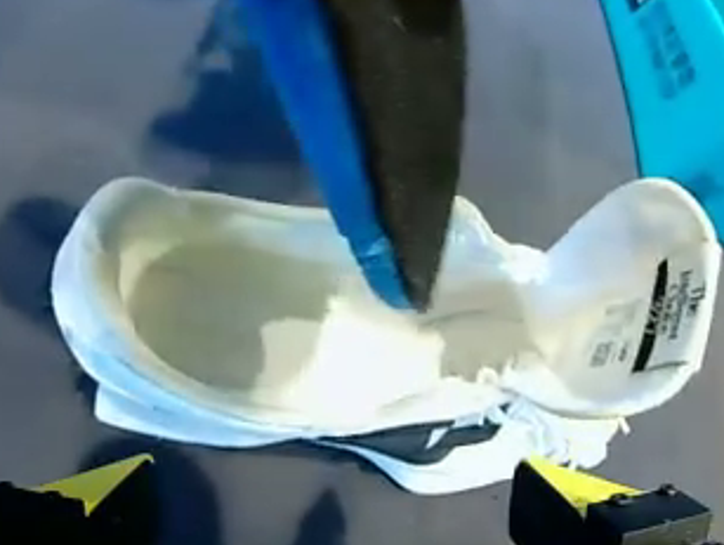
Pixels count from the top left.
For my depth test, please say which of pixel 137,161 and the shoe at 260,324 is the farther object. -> Pixel 137,161 is further away.
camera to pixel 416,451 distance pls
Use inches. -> The camera is 7.6 inches from pixel 416,451.
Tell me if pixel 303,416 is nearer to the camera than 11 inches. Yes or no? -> Yes.
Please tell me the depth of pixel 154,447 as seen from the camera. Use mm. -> I'd estimate 201 millimetres.
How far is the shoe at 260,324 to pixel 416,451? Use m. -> Best guess: 0.084 metres.
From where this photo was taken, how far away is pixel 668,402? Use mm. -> Pixel 668,402 sits about 325 millimetres away.
